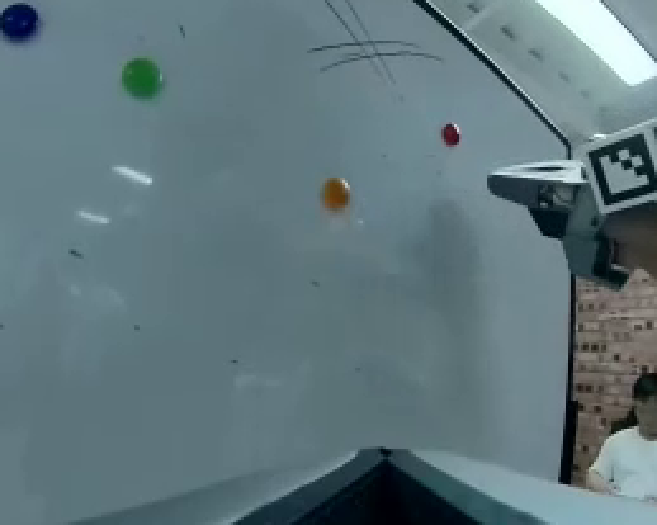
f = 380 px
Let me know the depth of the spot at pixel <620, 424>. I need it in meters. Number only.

1.511

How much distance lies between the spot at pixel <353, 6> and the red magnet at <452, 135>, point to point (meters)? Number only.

0.214

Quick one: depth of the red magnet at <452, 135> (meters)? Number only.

0.498

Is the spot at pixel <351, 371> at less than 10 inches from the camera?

no

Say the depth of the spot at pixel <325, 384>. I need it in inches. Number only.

13.8

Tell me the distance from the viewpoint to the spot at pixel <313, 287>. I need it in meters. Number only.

0.355

